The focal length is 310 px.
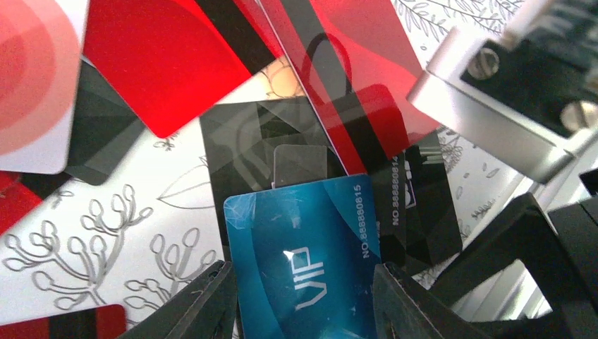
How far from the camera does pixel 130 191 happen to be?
3.51 inches

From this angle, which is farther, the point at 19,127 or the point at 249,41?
the point at 249,41

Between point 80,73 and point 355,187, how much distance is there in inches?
3.64

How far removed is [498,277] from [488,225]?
39 millimetres

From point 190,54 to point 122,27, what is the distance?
0.064 feet

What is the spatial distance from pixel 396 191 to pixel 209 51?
0.281 feet

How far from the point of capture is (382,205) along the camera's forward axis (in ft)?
0.39

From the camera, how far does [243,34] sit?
10.2cm

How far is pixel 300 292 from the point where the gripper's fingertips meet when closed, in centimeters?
1.0

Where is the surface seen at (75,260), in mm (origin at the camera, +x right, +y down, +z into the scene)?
(-62, 25, 83)

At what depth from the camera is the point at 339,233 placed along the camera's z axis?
0.11 meters

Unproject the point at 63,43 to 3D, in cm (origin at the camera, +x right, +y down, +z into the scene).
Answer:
(-6.4, -3.4, 8.2)

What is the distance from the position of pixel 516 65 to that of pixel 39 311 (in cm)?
13.0

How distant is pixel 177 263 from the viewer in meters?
0.09

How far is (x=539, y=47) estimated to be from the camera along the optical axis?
6.1cm

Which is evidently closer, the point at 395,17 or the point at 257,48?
the point at 257,48

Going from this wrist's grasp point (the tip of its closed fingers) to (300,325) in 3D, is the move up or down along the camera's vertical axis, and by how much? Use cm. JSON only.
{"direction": "down", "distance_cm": 1.8}

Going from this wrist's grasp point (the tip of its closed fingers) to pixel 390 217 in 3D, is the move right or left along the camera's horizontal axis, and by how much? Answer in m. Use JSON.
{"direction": "right", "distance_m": 0.034}

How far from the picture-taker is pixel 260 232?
0.10 m

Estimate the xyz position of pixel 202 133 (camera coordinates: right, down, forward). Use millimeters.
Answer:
(-31, -11, 97)

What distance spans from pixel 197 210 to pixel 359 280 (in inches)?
2.44

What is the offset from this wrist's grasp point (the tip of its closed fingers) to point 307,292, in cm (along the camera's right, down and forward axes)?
(0.1, 0.7, 0.8)

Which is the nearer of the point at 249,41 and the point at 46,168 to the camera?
the point at 46,168

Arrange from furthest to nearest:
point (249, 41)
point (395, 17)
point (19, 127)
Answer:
point (395, 17) → point (249, 41) → point (19, 127)

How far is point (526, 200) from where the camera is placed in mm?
111

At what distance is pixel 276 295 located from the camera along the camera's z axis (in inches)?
3.94

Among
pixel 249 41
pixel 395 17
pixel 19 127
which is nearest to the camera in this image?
pixel 19 127
